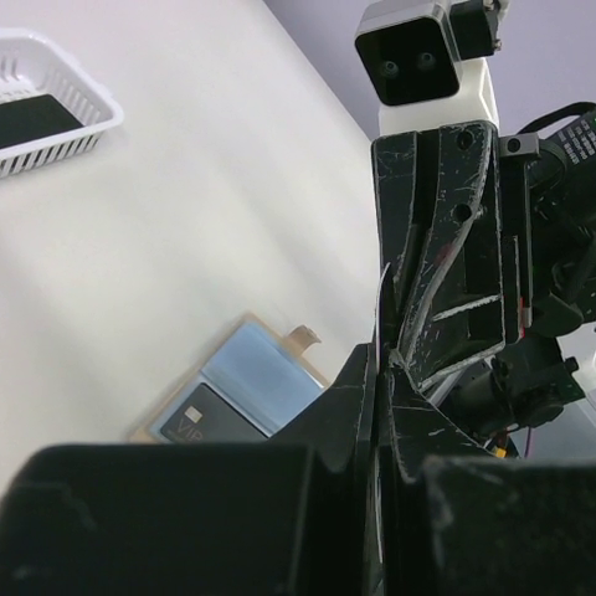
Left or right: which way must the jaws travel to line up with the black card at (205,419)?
Left, that's it.

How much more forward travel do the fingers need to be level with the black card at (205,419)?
7.7 centimetres or so.

